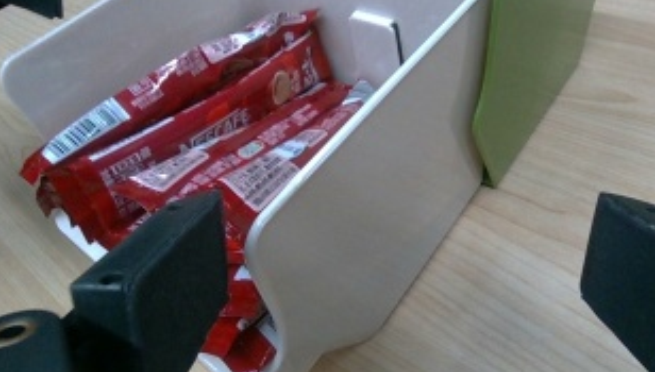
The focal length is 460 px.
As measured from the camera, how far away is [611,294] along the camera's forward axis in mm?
86

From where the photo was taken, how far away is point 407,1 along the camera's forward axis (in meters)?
0.190

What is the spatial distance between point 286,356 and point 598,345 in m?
0.124

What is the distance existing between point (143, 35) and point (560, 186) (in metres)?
0.205

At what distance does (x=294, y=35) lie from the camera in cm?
22.9

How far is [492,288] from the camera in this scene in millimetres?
197

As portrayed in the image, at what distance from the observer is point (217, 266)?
89 mm

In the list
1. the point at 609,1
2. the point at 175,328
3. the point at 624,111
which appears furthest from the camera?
the point at 609,1

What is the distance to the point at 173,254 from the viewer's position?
0.073m

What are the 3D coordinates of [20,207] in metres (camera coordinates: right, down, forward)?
(-0.188, 0.013, 0.295)

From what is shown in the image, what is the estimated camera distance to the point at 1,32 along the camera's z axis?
47.7 centimetres

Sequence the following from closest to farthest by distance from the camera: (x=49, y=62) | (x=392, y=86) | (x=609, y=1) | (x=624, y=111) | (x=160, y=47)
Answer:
(x=392, y=86) < (x=49, y=62) < (x=160, y=47) < (x=624, y=111) < (x=609, y=1)

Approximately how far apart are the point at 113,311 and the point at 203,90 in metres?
0.161

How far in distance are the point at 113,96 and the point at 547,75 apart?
0.655 feet

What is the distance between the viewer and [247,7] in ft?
0.764

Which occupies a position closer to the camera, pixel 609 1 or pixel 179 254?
pixel 179 254

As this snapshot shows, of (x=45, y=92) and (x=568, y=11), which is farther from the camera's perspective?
(x=568, y=11)

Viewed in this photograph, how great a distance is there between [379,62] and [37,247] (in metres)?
0.215

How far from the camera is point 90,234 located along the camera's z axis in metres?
0.166

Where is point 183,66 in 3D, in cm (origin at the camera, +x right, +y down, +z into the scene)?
(-6.2, -5.1, 20.5)

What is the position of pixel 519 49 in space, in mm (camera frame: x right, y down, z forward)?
(74, -52, 173)

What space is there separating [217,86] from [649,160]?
0.704ft
